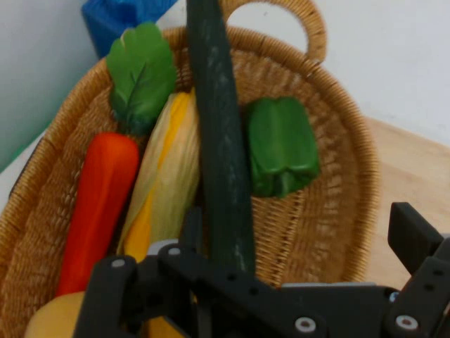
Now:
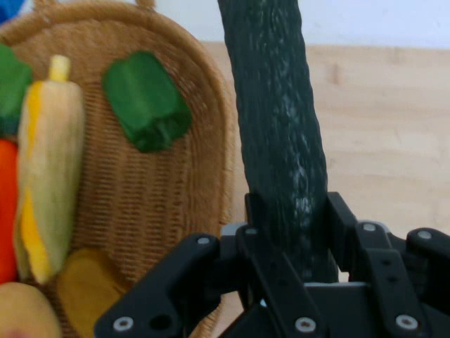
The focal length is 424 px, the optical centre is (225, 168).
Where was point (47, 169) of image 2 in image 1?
[174, 182]
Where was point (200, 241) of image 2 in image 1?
on the gripper
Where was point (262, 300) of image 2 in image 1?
on the gripper
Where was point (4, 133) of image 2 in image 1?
[130, 130]
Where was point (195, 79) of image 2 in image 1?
[333, 141]
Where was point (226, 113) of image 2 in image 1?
[373, 186]
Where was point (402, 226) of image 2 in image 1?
out of view
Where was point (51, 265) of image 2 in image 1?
hidden
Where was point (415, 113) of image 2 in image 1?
out of view
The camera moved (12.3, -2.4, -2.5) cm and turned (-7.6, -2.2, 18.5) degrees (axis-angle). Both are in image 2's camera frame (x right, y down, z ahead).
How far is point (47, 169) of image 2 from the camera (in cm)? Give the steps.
Same point in image 1: (174, 182)
Lens distortion: small
With the camera's turn undone = (174, 182) rotated by (7.6, 2.2, -18.5) degrees = (188, 140)
Disparity in x = 188 - 47 = 141 px
Pixels from centre = 188 - 225 = -37 px
Depth = (focal length × move right - pixels from centre × move ahead) / disparity = (424 × 12.3 - (-37) × (-2.5)) / 141 = (5215.2 - 92.5) / 141 = 5122.7 / 141 = 36.3 cm
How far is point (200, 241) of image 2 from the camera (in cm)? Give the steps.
Same point in image 1: it moves with the camera, so can't triangulate
Depth by eye ≈ 14.5 cm
